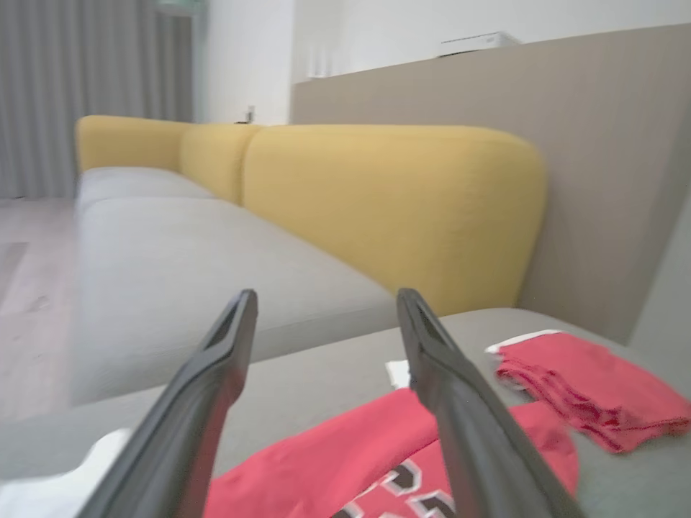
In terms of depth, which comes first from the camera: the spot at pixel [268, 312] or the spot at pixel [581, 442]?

The spot at pixel [581, 442]

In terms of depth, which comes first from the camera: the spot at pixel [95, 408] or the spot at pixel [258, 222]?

The spot at pixel [95, 408]

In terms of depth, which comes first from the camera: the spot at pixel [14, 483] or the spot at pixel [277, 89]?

The spot at pixel [14, 483]

